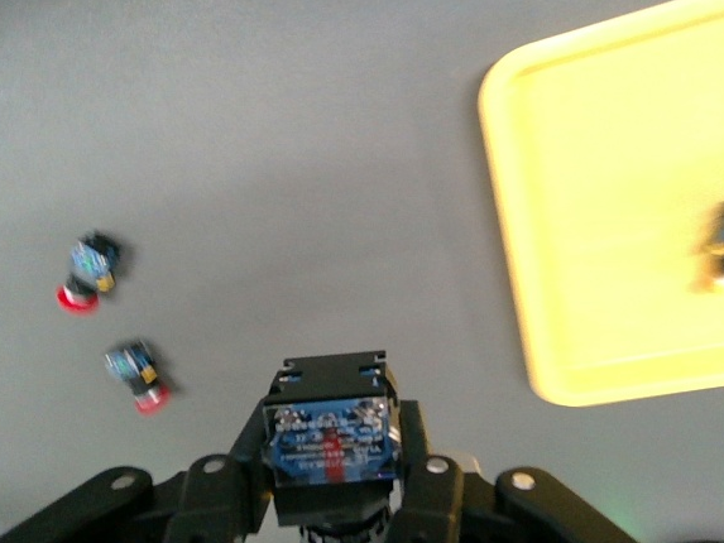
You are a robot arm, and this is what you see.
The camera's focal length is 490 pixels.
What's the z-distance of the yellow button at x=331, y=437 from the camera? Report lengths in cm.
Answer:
Roughly 12.3 cm.
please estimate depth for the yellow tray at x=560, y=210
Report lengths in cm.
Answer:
It's roughly 41.1 cm from the lens.
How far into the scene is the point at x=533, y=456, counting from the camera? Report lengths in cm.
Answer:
That's 54.9 cm.
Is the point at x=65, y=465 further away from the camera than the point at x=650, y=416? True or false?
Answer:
True
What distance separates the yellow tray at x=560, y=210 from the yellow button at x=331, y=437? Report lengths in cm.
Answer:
It's about 34.9 cm.
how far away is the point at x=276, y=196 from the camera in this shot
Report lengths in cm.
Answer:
Roughly 44.2 cm.
